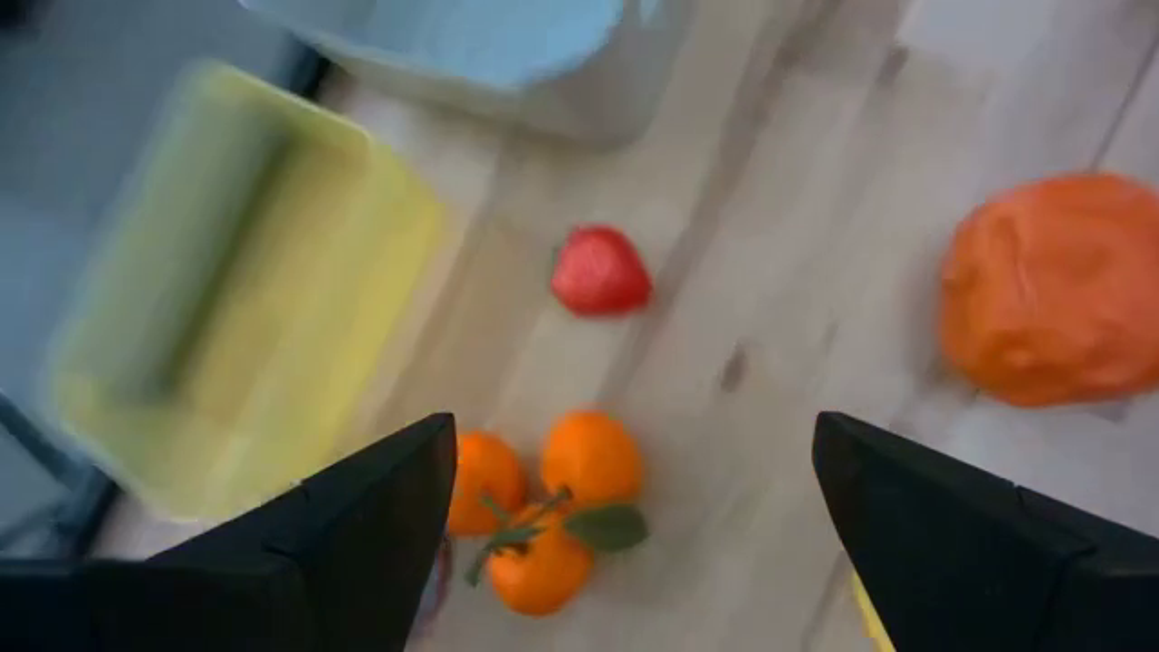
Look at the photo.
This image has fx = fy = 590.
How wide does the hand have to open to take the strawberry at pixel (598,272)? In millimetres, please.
41mm

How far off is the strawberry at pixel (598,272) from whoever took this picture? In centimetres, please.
25.0cm

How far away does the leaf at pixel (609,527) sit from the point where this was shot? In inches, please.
8.9in

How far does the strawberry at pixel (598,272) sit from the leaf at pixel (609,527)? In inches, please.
4.1in

